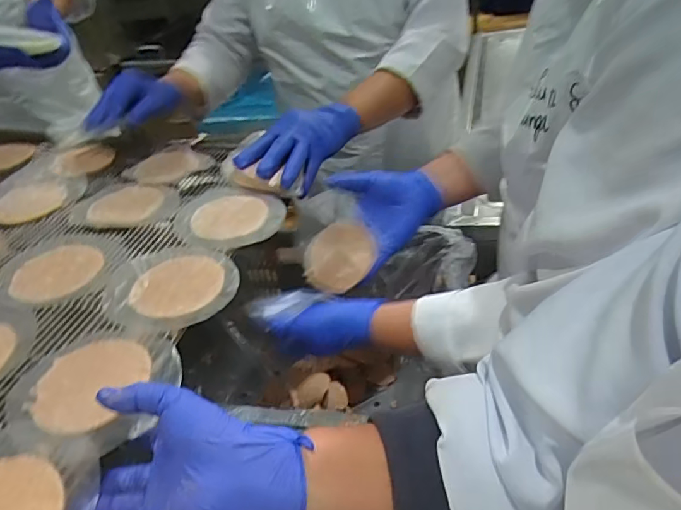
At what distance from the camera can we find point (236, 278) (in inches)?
19.08

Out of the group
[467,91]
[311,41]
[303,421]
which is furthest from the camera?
[467,91]

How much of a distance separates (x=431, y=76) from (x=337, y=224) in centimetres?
32.8

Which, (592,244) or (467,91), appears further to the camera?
(467,91)

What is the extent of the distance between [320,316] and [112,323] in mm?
204

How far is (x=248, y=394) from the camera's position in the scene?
0.869m

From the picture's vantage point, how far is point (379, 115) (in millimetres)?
813

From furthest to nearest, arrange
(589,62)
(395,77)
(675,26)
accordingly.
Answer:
(395,77)
(589,62)
(675,26)

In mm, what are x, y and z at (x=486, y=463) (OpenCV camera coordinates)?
(89, 128, 309)

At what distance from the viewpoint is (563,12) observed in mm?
412

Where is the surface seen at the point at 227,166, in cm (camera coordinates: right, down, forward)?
(-13.8, -10.9, 61.8)

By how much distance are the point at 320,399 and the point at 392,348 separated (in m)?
0.222

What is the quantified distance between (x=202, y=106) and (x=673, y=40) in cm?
78.7

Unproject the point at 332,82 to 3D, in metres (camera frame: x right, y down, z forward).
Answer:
(-0.013, -0.302, 0.881)

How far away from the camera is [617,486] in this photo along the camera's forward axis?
0.711 ft

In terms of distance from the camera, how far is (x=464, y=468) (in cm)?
30.8

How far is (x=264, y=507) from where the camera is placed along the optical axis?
0.971 ft

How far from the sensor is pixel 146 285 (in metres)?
0.477

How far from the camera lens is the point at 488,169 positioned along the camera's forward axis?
640 mm

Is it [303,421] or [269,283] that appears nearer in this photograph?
[303,421]

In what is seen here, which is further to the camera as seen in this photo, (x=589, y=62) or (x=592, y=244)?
(x=589, y=62)

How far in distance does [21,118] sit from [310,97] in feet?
1.686

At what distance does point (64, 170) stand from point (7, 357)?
0.343m
